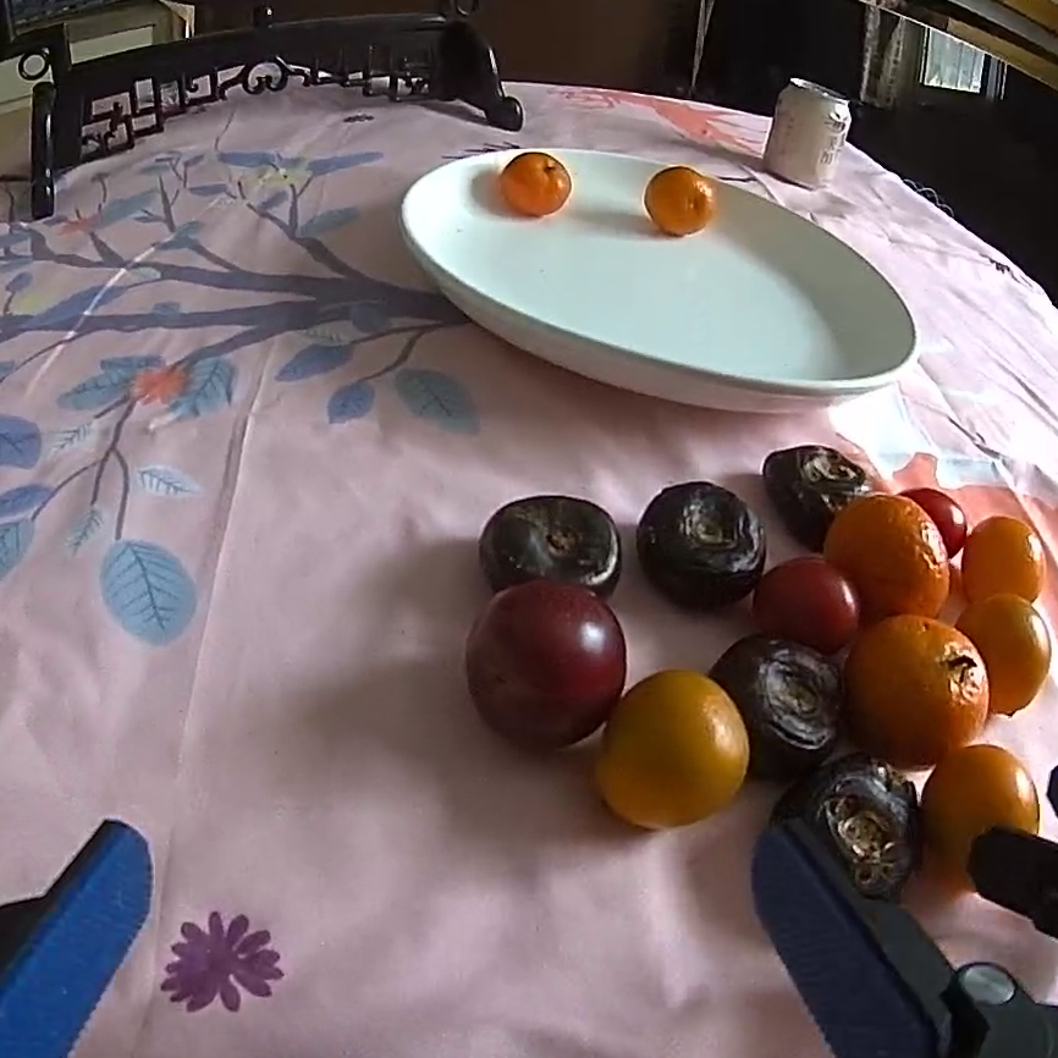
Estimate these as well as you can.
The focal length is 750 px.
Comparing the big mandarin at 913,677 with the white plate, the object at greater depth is the white plate.
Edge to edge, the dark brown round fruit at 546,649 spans 4 centimetres.
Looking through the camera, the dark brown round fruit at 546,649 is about 17 centimetres away.
